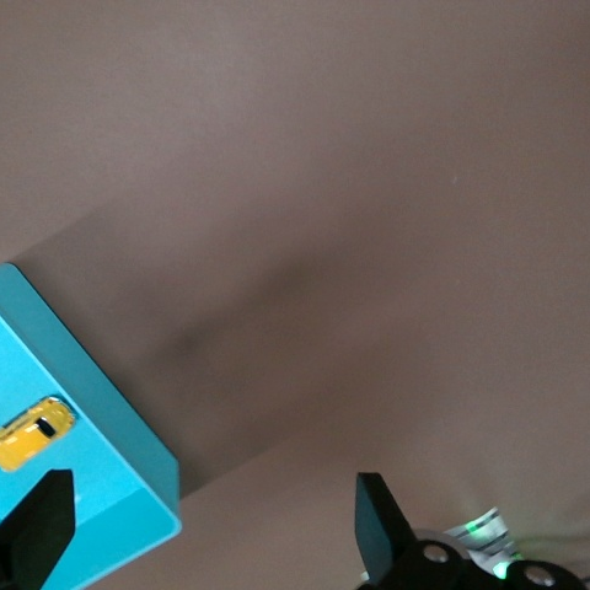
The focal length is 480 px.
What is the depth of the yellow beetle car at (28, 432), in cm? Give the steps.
Actual size ≈ 4.6 cm
Opposite edges: (17, 416), (41, 450)
Size in pixels = √((41 − 17)² + (450 − 416)²) = 42 px
Distance = focal length × actual size ÷ size in pixels = 480 × 4.6 ÷ 42 = 52.6 cm
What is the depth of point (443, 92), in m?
0.455
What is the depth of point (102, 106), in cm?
43.9
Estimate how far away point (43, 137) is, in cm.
44.4
